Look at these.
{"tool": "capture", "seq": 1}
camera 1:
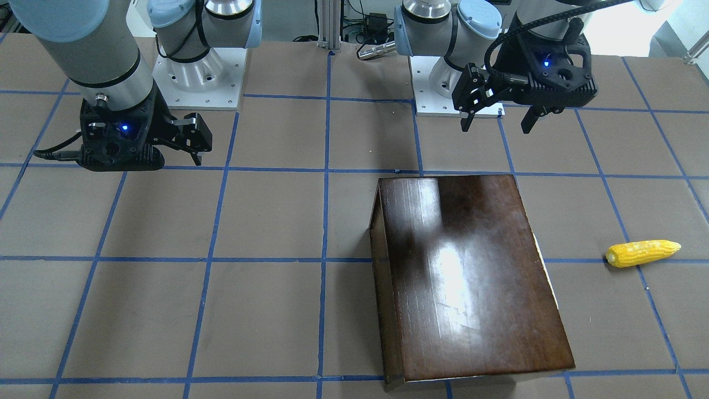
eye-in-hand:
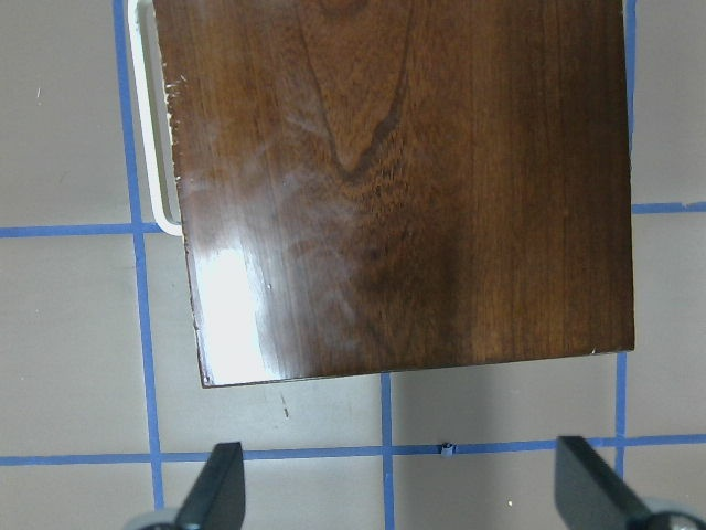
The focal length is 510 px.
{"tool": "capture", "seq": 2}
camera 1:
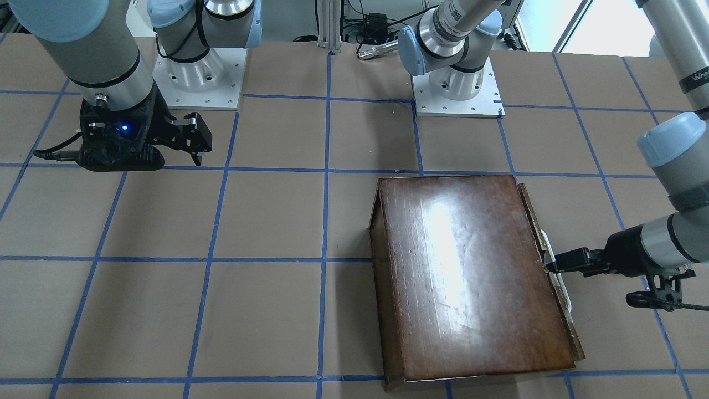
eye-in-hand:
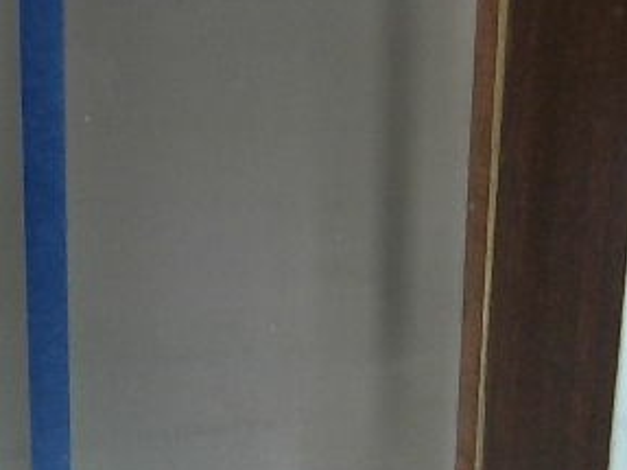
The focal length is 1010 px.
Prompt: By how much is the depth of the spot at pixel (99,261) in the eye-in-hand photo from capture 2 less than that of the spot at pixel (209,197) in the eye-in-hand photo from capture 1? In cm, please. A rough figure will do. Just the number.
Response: 4

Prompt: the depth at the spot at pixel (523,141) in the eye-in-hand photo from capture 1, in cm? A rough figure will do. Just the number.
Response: 29

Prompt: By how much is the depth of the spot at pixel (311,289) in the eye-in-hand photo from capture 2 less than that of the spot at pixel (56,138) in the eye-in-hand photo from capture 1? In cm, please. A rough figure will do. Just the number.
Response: 23

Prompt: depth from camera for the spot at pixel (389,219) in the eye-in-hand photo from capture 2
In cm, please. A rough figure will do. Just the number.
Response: 27

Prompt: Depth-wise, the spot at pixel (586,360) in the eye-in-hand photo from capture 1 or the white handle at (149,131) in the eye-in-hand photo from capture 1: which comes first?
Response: white handle at (149,131) in the eye-in-hand photo from capture 1

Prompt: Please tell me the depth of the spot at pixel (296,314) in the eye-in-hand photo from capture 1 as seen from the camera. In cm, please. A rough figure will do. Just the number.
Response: 30

